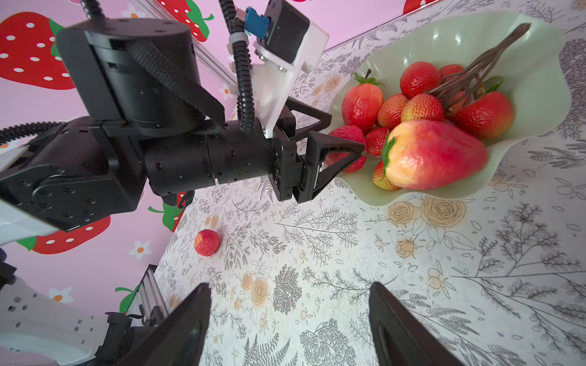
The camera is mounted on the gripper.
Along the image's vertical axis, the strawberry located at (420, 78) is displaced from the rough red round fruit located at (206, 243) in this direction: up.
from the camera's view, the rough red round fruit located at (206, 243) is, relative to the strawberry located at (420, 78), on the left.
In image terms, the vertical direction the pale green fruit bowl located at (450, 41) must move to reach the rough red round fruit located at (206, 243) is down.
